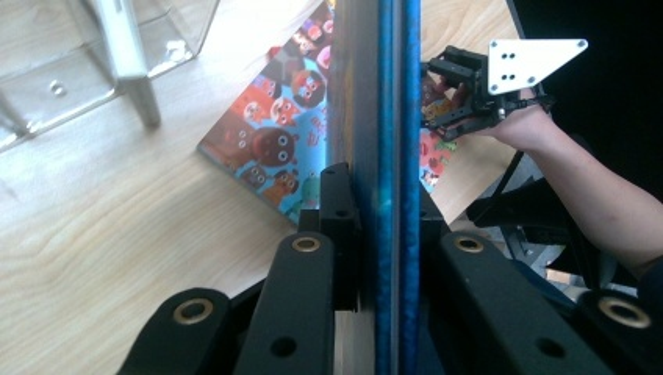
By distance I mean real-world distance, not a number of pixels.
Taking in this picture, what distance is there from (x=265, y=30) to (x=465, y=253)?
0.36m

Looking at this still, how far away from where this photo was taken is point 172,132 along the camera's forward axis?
1.058ft

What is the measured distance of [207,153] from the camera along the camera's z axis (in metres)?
0.34

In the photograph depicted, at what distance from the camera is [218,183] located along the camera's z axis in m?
0.34

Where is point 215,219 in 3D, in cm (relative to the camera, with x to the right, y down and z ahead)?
(-11.6, 3.2, 33.8)

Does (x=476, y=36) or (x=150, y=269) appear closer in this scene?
(x=150, y=269)

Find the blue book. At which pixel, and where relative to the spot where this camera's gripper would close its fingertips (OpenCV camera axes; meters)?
(388, 117), offset (0.002, -0.016, -0.043)

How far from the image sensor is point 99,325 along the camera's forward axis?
0.956ft

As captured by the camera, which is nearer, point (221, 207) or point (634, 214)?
point (221, 207)

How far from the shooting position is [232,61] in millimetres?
350

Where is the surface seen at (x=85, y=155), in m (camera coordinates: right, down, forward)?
(-0.212, -0.028, 0.290)

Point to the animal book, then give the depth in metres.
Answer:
(279, 136), 0.350 metres

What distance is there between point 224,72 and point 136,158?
0.12m

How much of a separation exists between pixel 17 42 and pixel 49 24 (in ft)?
0.09

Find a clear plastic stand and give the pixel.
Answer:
(147, 47)

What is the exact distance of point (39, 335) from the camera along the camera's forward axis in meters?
0.27

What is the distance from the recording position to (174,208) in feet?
1.05

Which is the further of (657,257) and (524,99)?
(657,257)

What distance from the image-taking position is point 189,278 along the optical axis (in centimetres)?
32.6

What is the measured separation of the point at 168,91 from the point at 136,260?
0.524ft
